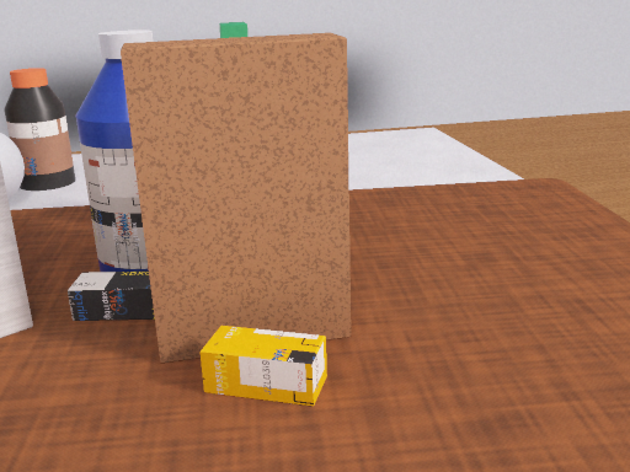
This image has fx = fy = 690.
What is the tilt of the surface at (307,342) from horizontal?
About 0 degrees

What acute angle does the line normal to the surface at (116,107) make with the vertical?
About 55 degrees

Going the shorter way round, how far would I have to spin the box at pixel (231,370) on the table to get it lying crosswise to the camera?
About 15 degrees

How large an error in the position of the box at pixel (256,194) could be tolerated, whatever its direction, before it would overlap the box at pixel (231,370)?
About 1.0 cm

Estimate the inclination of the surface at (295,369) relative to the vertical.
About 1 degree

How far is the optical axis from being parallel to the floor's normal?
About 69 degrees

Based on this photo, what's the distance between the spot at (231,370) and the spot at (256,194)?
About 8.0 cm

